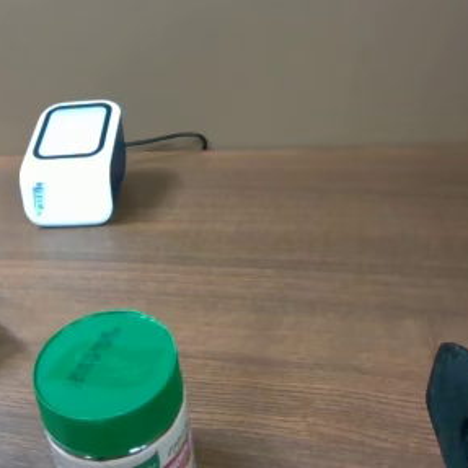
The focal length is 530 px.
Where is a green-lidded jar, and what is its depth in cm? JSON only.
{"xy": [108, 377], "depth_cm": 22.6}
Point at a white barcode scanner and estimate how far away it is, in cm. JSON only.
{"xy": [72, 168], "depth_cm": 49.7}
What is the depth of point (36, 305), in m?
0.411
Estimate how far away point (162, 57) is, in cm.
60.3
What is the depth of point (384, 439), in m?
0.276
